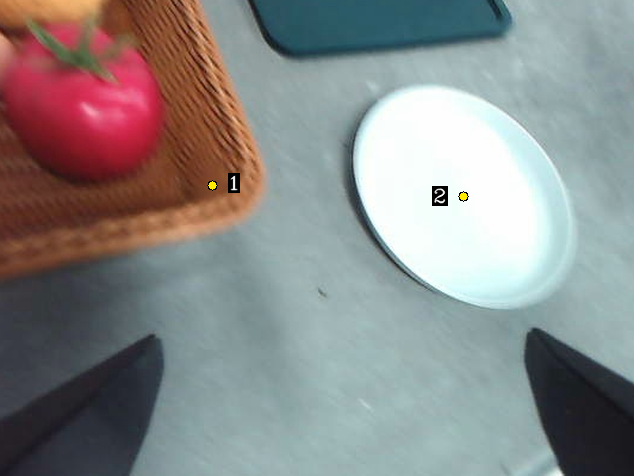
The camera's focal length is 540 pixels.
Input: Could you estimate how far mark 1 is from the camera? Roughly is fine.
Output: roughly 32 centimetres
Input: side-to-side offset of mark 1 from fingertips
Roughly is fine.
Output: 8 centimetres left
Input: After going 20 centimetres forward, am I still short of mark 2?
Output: yes
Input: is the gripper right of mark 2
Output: no
